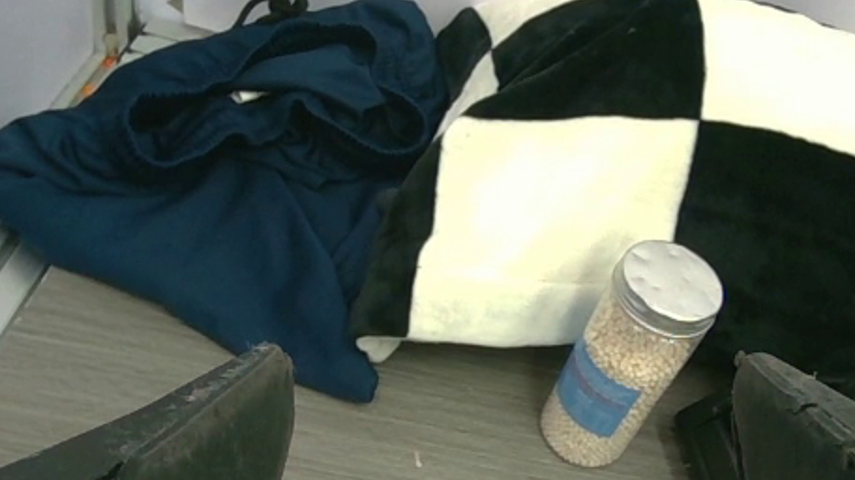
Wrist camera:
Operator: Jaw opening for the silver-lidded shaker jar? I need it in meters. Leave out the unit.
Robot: 0.055
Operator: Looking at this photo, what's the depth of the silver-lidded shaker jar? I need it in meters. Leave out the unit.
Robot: 0.429
